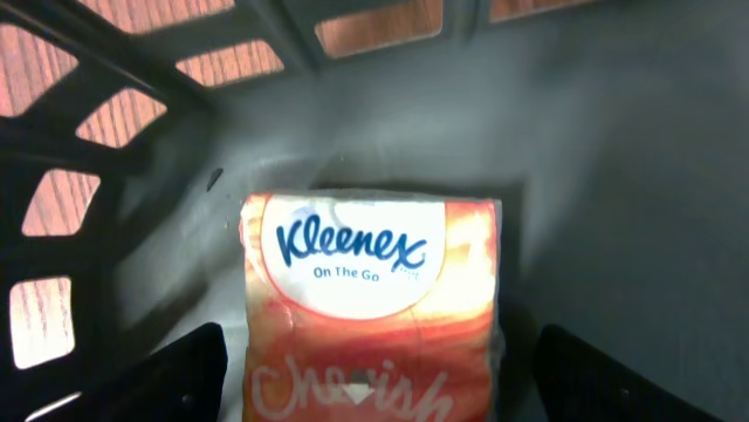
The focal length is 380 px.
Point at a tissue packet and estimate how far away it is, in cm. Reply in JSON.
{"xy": [370, 263], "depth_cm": 7.3}
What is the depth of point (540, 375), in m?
0.093
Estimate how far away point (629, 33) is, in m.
0.093
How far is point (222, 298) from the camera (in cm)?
10.9
